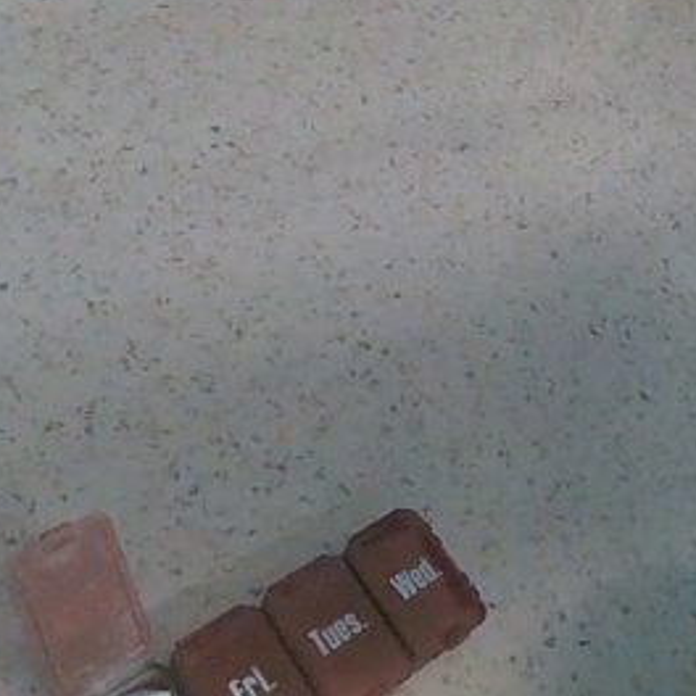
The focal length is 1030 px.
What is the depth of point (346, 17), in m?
0.466
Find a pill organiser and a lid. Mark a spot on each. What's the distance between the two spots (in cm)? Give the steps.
Pill organiser: at (270, 673), depth ≈ 25.8 cm
Lid: at (69, 578), depth ≈ 24.2 cm
Offset in the image plane ≈ 5.4 cm
Depth offset = 25.8 − 24.2 = 1.6 cm
Total distance = √(offset in the image plane² + depth offset²) = √(5.4² + 1.6²) = 5.6 cm
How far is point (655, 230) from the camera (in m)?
0.447
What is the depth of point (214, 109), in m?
0.404
